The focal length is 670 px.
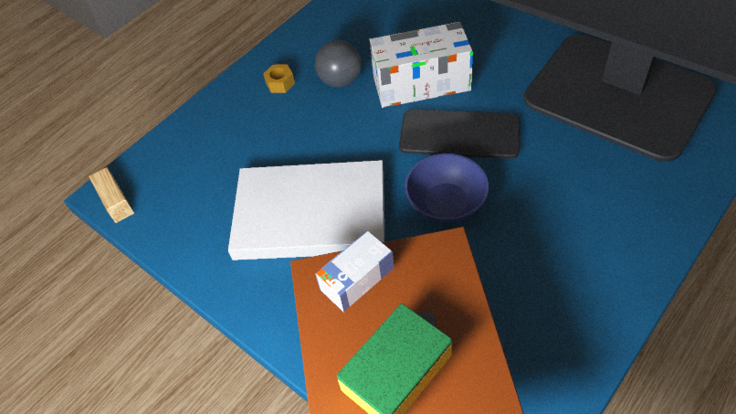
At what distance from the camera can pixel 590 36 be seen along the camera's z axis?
3.293ft

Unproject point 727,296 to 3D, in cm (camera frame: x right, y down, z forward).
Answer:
(75.0, 18.7, 139.9)

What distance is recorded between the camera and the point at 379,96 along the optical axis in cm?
95.7

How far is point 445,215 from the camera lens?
83.1 centimetres

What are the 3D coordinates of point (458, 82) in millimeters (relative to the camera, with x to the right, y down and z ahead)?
(128, -175, 941)

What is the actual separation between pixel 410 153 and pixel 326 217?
0.513 ft

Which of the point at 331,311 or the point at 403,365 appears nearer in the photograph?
the point at 403,365

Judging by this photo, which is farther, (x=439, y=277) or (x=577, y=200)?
(x=577, y=200)

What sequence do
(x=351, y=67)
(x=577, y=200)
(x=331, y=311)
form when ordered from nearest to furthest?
(x=331, y=311)
(x=577, y=200)
(x=351, y=67)

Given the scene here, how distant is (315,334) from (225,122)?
1.416ft

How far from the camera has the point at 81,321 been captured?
4.921ft

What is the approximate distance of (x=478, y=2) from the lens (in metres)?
1.073

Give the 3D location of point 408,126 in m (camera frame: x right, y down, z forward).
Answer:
(0.056, -0.110, 0.918)

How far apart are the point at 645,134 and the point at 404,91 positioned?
32.3 centimetres

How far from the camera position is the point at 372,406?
0.566 metres

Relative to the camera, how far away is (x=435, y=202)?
0.844m

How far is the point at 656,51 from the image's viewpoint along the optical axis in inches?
32.97

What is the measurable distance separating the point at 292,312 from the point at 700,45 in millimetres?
575

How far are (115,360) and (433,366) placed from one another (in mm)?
1055

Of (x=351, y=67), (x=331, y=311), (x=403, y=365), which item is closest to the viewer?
(x=403, y=365)

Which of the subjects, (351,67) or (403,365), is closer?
(403,365)

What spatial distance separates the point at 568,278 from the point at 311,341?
315 millimetres

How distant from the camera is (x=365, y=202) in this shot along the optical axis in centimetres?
82.9
